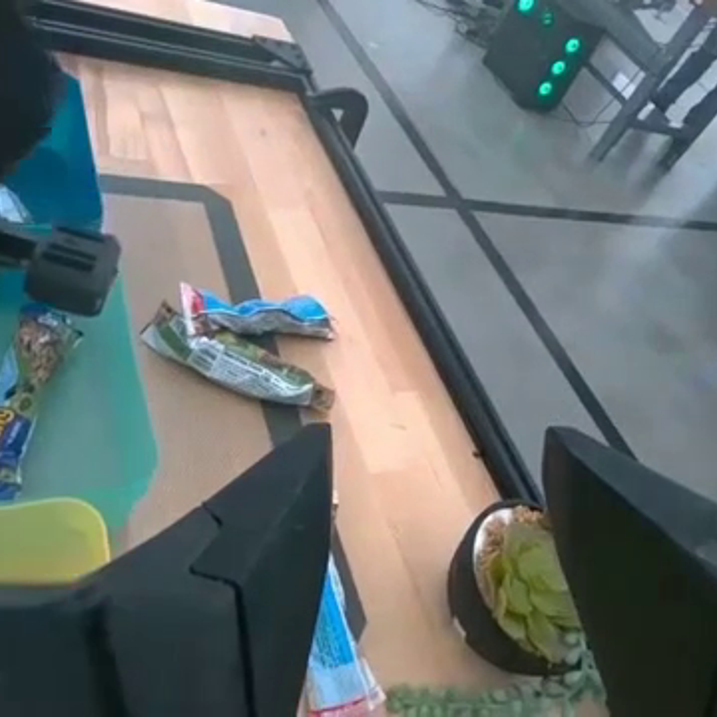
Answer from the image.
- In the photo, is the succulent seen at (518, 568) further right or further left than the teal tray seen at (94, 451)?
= right
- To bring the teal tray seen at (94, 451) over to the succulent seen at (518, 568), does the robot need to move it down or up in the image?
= down
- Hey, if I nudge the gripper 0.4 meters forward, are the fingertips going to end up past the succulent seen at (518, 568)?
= yes
